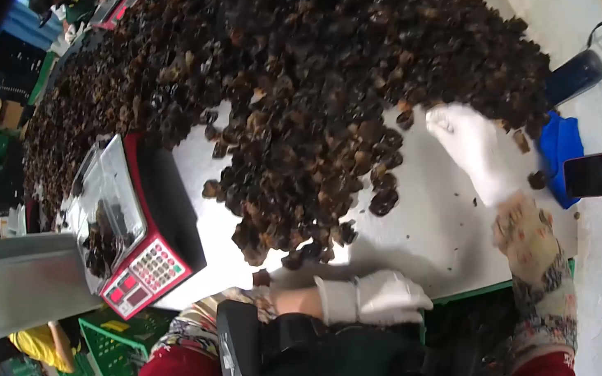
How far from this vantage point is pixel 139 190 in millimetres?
392

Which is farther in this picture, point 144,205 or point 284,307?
point 144,205

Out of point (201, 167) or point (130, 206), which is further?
point (201, 167)

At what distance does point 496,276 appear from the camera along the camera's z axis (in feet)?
1.157

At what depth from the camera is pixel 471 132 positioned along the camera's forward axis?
0.800 feet

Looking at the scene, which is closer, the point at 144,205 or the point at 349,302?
the point at 349,302

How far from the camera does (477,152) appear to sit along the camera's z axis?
24.4 centimetres

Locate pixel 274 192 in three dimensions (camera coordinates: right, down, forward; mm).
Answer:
(-43, 6, 398)

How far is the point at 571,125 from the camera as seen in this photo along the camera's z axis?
259 millimetres

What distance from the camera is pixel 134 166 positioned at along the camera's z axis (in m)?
0.405

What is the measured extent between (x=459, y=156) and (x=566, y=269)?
20.6 centimetres

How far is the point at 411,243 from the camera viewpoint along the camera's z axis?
1.195 ft

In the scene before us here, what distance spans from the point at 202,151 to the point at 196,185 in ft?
0.218

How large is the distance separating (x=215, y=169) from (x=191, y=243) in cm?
14.7

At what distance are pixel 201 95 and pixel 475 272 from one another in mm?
622

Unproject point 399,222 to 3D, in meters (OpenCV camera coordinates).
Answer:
(0.154, 0.053, 0.372)

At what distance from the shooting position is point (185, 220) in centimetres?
45.6

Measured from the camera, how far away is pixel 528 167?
32.8cm

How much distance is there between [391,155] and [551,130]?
0.331 m

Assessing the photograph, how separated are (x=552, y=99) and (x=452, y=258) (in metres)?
0.393

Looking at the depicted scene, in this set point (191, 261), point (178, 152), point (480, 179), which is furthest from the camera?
point (178, 152)

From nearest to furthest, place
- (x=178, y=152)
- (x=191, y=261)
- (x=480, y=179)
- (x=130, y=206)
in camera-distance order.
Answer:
(x=480, y=179) < (x=130, y=206) < (x=191, y=261) < (x=178, y=152)

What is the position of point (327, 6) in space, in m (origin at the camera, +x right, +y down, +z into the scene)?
(0.029, -0.302, 0.338)
